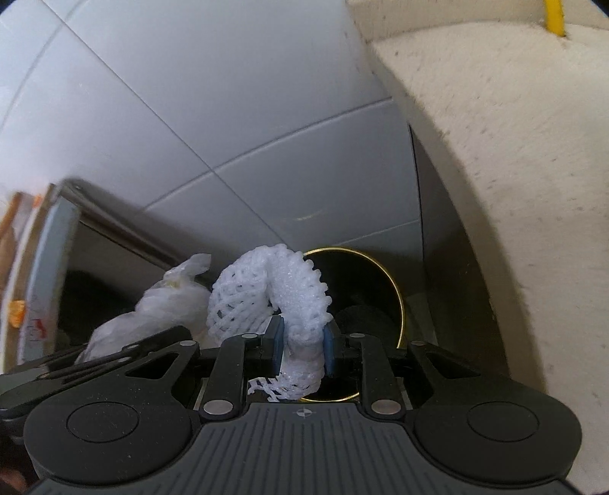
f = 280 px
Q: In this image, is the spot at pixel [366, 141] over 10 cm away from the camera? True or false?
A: true
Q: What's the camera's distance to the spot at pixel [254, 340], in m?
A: about 0.097 m
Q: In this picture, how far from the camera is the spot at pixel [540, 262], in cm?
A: about 8.7 cm
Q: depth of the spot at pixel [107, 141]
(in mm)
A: about 241 mm
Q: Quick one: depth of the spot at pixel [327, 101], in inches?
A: about 9.7 in
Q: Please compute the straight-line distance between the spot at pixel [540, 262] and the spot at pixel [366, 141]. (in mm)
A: about 248 mm
